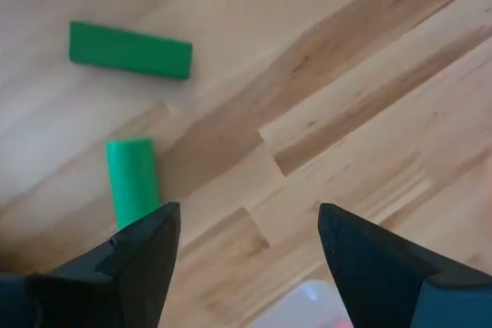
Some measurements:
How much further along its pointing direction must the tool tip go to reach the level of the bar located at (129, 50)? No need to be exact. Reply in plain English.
Approximately 10 centimetres.
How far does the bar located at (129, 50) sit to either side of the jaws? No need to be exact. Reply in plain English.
About 7 centimetres left, I think.
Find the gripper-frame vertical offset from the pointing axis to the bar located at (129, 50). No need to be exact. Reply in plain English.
Target offset 6 centimetres up.
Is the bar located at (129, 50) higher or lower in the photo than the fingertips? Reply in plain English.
The bar located at (129, 50) is higher in the photo.
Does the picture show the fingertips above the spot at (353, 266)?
Yes.
